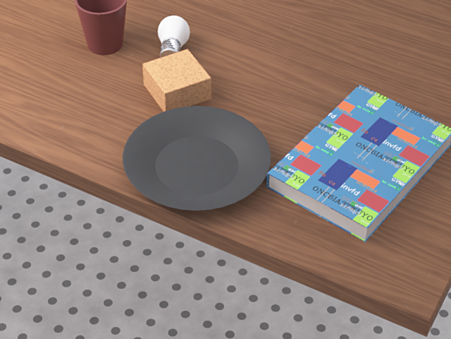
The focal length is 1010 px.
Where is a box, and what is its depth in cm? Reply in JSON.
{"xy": [177, 80], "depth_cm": 127.8}
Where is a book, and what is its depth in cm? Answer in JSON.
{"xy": [360, 162], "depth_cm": 119.7}
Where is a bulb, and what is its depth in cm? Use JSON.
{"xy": [173, 34], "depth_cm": 134.5}
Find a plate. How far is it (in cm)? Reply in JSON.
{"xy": [196, 157], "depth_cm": 122.7}
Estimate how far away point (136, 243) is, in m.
2.096
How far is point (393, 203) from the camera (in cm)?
116.9
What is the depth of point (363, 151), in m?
1.209
